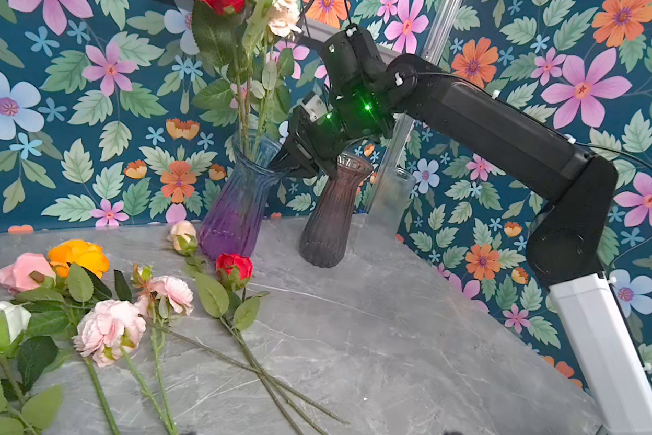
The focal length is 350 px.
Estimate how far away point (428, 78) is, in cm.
39.7
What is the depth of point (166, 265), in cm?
60.9
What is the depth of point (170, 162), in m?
0.684
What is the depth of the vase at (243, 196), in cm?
57.1
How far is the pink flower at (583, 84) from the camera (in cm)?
66.7
